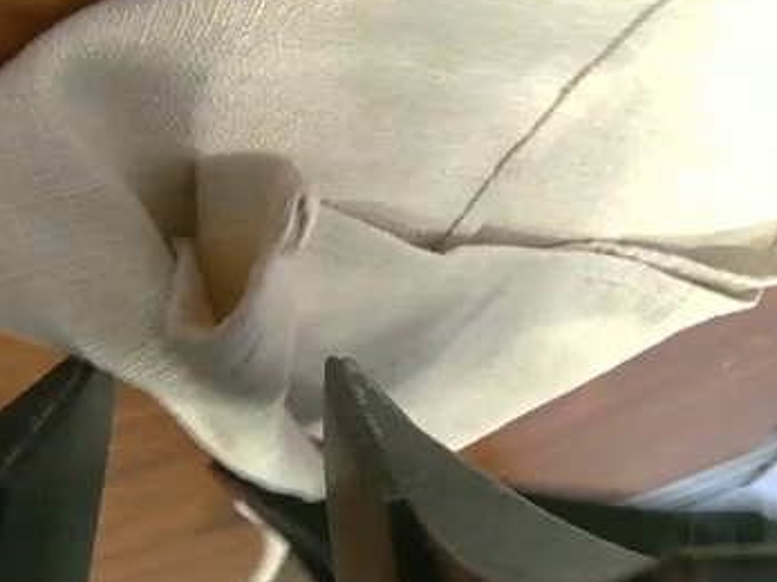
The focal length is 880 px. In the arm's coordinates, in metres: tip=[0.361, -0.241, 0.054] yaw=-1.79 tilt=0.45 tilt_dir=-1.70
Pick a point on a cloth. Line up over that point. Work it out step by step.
Cloth: at (509, 117)
Spot straight below the gripper: (195, 335)
Offset right in the picture ≈ 0.083 m
Offset up in the picture ≈ 0.004 m
Picture right, in the arm's axes = (cos(yaw), sin(yaw)) = (cos(-1.79), sin(-1.79)) = (-0.217, -0.976)
Picture up, in the arm's axes = (-sin(yaw), cos(yaw)) = (0.976, -0.217)
Move = offset right × picture right + offset up × picture up = 0.083 × (-0.217, -0.976) + 0.004 × (0.976, -0.217) = (-0.014, -0.082) m
New position = tip + move = (0.361, -0.241) + (-0.014, -0.082) = (0.347, -0.323) m
Distance to move = √((-0.014)² + (-0.082)²) = 0.083 m
Already lined up (within 0.02 m)? 0.083 ≥ 0.02, so no
